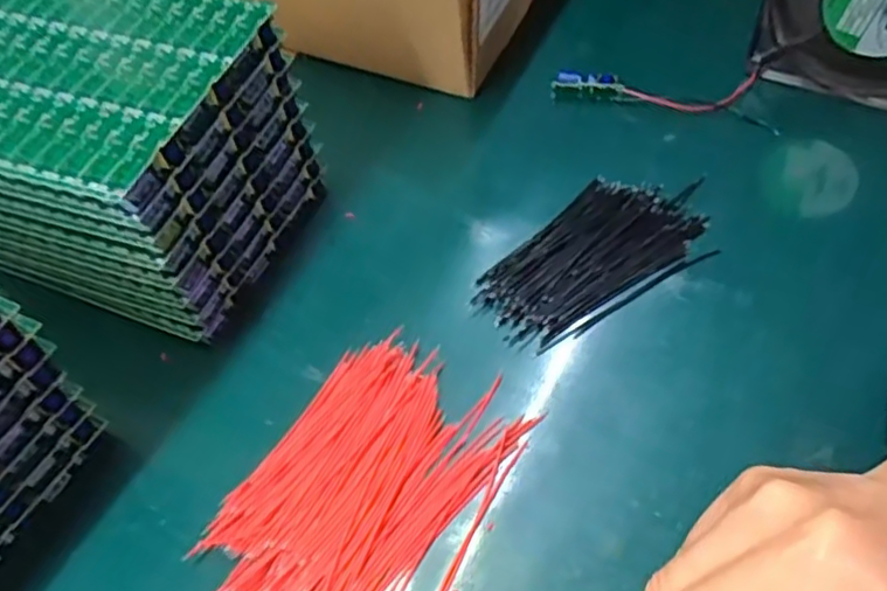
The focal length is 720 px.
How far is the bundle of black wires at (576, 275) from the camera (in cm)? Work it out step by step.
Opposite edges: (493, 315), (700, 183)
Actual size: about 12.5 cm
Size in the image = sqrt((700 - 493)^2 + (315 - 183)^2) = 246 px
Distance = focal length * actual size / size in the image = 720 * 12.5 / 246 = 36.6 cm
